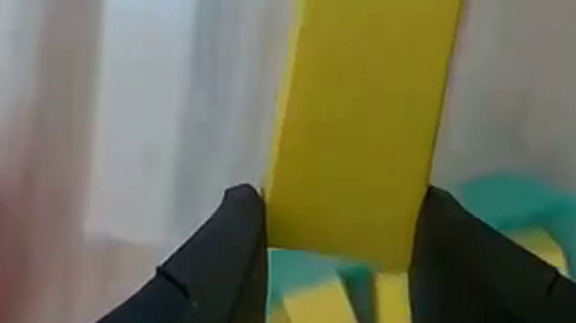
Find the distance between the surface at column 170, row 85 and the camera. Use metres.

That's 0.322 metres.

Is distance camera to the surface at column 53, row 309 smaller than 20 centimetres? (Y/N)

N

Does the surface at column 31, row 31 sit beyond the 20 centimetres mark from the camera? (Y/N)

Y

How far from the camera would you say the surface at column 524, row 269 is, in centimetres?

Approximately 7.6 centimetres.

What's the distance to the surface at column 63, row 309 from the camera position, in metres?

0.362 metres from the camera.

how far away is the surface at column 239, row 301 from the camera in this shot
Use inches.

2.7 inches or so.

